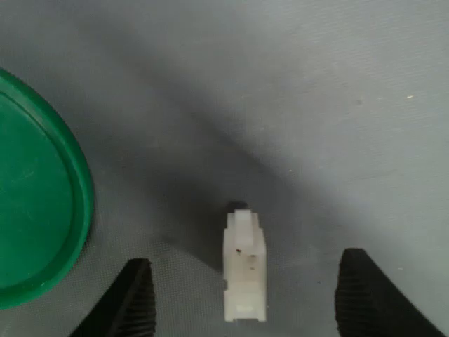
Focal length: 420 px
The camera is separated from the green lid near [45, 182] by 14 cm.
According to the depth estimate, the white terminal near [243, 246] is 12 cm from the camera.
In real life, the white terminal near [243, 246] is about 3 cm long.
